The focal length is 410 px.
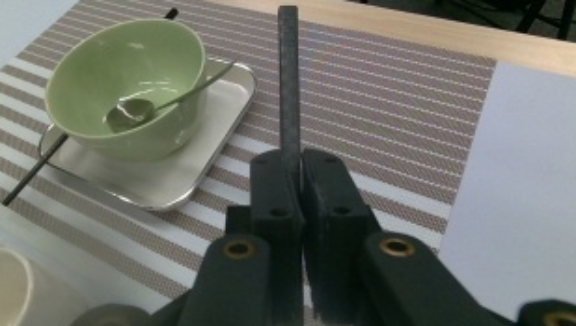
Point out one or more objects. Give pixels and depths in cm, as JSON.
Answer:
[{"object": "striped mat", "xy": [383, 95], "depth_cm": 34.0}]

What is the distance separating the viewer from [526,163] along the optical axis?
29.6 centimetres

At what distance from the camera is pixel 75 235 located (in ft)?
0.942

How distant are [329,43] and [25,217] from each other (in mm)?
298

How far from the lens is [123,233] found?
286mm

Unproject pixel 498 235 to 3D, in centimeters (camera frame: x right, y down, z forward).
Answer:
(13.3, 4.6, 26.8)

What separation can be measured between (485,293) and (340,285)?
20.6 cm

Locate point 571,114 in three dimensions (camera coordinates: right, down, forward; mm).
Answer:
(210, -36, 316)

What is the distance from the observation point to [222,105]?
13.55 inches

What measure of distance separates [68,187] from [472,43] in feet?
1.228

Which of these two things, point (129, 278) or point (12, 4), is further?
point (12, 4)

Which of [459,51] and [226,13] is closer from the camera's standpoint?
[459,51]

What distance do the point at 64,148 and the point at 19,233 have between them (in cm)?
7.9

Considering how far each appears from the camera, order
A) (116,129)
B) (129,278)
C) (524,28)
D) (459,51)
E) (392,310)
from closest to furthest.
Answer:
(392,310) < (129,278) < (116,129) < (459,51) < (524,28)

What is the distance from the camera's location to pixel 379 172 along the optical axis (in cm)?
30.0

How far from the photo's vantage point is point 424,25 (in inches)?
15.76

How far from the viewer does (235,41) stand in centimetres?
39.4

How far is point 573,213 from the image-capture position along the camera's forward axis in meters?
0.273
